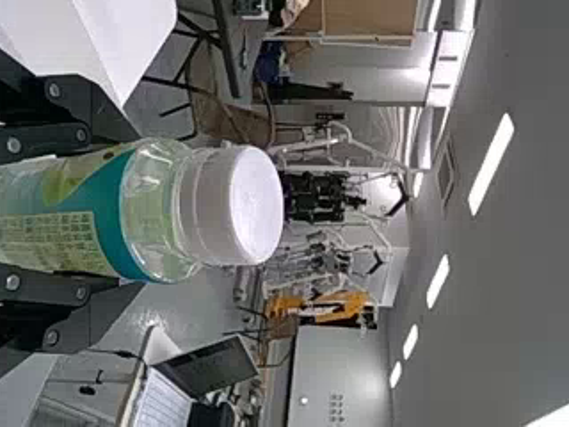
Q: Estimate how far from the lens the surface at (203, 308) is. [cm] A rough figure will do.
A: 345 cm or so.
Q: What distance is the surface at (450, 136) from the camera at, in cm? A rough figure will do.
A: Estimated at 503 cm.
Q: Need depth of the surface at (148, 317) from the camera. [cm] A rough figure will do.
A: The camera is 253 cm from the surface at (148, 317).
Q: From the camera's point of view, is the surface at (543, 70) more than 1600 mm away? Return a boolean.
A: True
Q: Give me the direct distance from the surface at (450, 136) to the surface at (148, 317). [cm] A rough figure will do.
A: My estimate is 433 cm.
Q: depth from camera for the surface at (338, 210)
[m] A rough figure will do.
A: About 3.25 m.
